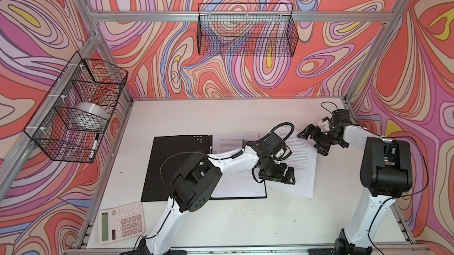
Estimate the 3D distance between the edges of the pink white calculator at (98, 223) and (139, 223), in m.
0.133
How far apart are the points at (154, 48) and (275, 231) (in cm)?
91.5
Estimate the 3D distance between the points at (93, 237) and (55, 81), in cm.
53.7
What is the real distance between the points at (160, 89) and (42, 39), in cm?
57.5
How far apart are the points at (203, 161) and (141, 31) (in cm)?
70.0
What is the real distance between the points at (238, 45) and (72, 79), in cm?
66.4
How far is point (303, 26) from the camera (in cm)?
99.2
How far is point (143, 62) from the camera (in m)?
1.103
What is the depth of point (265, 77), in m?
1.184
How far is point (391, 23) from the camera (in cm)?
93.5
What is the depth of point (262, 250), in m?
0.784
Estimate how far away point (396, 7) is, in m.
0.898
